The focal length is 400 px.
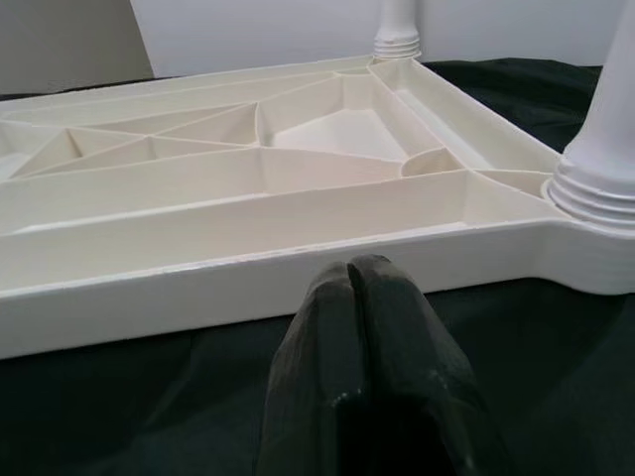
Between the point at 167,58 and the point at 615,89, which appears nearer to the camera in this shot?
the point at 615,89

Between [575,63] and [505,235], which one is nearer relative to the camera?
[505,235]

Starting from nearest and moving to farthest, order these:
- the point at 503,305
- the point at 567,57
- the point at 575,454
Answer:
the point at 575,454
the point at 503,305
the point at 567,57

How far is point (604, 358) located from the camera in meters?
0.14

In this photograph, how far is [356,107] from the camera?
0.38 m

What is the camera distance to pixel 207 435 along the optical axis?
0.433 ft

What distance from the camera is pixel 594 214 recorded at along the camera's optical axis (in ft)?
0.51

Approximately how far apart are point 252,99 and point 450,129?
0.18 metres

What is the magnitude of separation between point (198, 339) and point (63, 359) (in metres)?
0.06

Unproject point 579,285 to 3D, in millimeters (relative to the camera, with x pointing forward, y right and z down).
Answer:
(166, 109, 22)

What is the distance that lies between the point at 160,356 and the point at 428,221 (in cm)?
13.7

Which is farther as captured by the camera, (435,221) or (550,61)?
(550,61)

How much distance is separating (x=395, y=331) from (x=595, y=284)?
0.14 m

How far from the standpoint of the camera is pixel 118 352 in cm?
16.6

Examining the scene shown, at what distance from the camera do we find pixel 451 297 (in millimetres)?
169

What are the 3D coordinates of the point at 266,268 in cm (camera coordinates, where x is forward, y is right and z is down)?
(15.6, -2.0, 1.4)

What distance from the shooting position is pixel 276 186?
248 mm

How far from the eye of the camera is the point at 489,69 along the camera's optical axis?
431 millimetres

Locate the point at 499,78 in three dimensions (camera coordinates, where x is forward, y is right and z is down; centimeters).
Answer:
(42.6, 19.4, -16.5)

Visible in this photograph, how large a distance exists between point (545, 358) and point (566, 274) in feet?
0.14

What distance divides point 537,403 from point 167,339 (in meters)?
0.14

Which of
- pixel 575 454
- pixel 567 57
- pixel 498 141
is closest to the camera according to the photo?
pixel 575 454

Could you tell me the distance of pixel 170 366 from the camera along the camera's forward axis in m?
0.15
